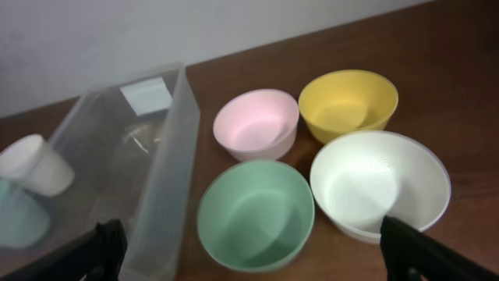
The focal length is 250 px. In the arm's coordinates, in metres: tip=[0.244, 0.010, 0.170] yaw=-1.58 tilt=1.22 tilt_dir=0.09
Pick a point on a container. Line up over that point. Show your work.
Container: at (380, 176)
Going straight down, the gripper lands: below the picture
Error right in the picture ~ 0.108 m
Error up in the picture ~ 0.131 m
Picture right, in the arm's axes = (cos(yaw), sin(yaw)) = (cos(-1.58), sin(-1.58)) = (-0.009, -1.000)
Picture up, in the arm's axes = (-sin(yaw), cos(yaw)) = (1.000, -0.009)
Move = error right * picture right + error up * picture up = 0.108 * (-0.009, -1.000) + 0.131 * (1.000, -0.009) = (0.130, -0.109) m
Target = tip + move = (0.244, 0.010) + (0.130, -0.109) = (0.374, -0.099) m
Length of the move = sqrt(0.130**2 + (-0.109)**2) = 0.170 m
Lined up before the move (within 0.02 m)? 0.170 >= 0.02, so no
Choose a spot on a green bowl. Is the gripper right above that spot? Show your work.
Green bowl: at (255, 215)
Going straight down, the gripper lands: below the picture
Error right in the picture ~ -0.040 m
Error up in the picture ~ 0.104 m
Picture right, in the arm's axes = (cos(yaw), sin(yaw)) = (cos(-1.58), sin(-1.58)) = (-0.009, -1.000)
Picture up, in the arm's axes = (-sin(yaw), cos(yaw)) = (1.000, -0.009)
Move = error right * picture right + error up * picture up = -0.040 * (-0.009, -1.000) + 0.104 * (1.000, -0.009) = (0.104, 0.039) m
Target = tip + move = (0.244, 0.010) + (0.104, 0.039) = (0.348, 0.049) m
Length of the move = sqrt(0.104**2 + 0.039**2) = 0.111 m
Lined up (within 0.02 m)? 0.111 >= 0.02, so no
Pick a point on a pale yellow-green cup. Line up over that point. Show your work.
Pale yellow-green cup: at (348, 100)
Going straight down, the gripper lands: below the picture
Error right in the picture ~ 0.109 m
Error up in the picture ~ 0.267 m
Picture right, in the arm's axes = (cos(yaw), sin(yaw)) = (cos(-1.58), sin(-1.58)) = (-0.009, -1.000)
Picture up, in the arm's axes = (-sin(yaw), cos(yaw)) = (1.000, -0.009)
Move = error right * picture right + error up * picture up = 0.109 * (-0.009, -1.000) + 0.267 * (1.000, -0.009) = (0.266, -0.111) m
Target = tip + move = (0.244, 0.010) + (0.266, -0.111) = (0.510, -0.101) m
Length of the move = sqrt(0.266**2 + (-0.111)**2) = 0.288 m
Lined up before the move (within 0.02 m)? 0.288 >= 0.02, so no
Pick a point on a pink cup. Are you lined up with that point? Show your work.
Pink cup: at (255, 123)
Going straight down, the gripper lands: below the picture
Error right in the picture ~ -0.037 m
Error up in the picture ~ 0.260 m
Picture right, in the arm's axes = (cos(yaw), sin(yaw)) = (cos(-1.58), sin(-1.58)) = (-0.009, -1.000)
Picture up, in the arm's axes = (-sin(yaw), cos(yaw)) = (1.000, -0.009)
Move = error right * picture right + error up * picture up = -0.037 * (-0.009, -1.000) + 0.260 * (1.000, -0.009) = (0.260, 0.035) m
Target = tip + move = (0.244, 0.010) + (0.260, 0.035) = (0.504, 0.045) m
Length of the move = sqrt(0.260**2 + 0.035**2) = 0.262 m
Lined up (within 0.02 m)? 0.262 >= 0.02, so no
